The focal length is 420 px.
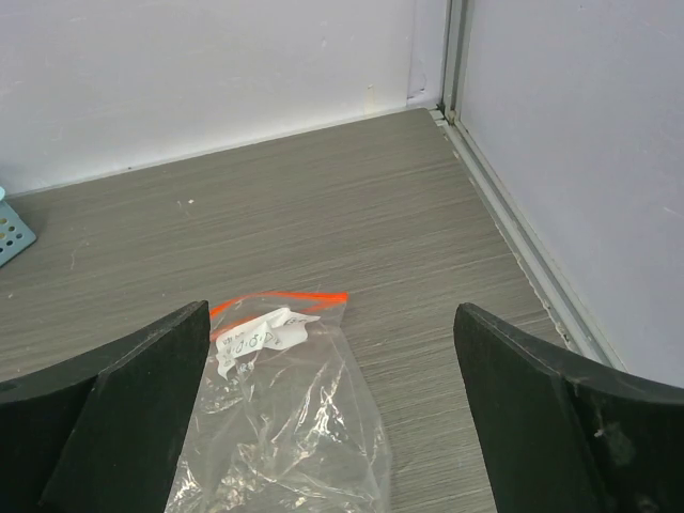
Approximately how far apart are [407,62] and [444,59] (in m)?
0.058

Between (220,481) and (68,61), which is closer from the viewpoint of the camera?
(220,481)

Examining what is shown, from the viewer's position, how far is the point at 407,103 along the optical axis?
27.81 inches

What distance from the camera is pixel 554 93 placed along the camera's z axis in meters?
0.436

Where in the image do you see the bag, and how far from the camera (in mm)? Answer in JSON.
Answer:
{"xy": [284, 428], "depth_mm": 398}

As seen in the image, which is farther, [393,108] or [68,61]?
[393,108]

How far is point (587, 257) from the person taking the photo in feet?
1.457

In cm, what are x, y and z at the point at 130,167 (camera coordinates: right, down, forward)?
(-33.8, -15.5, 68.6)

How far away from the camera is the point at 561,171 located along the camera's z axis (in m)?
0.453

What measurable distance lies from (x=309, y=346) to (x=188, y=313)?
1.051 ft

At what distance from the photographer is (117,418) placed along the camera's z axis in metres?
0.088

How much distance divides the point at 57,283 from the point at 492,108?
24.57 inches

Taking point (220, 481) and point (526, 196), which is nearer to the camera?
point (220, 481)

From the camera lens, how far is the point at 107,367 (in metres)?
0.089

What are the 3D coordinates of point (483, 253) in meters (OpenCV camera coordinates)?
(0.173, -0.009, 0.492)

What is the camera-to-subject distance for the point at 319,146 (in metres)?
0.644

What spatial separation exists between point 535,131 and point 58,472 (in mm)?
533

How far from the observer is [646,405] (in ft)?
0.189
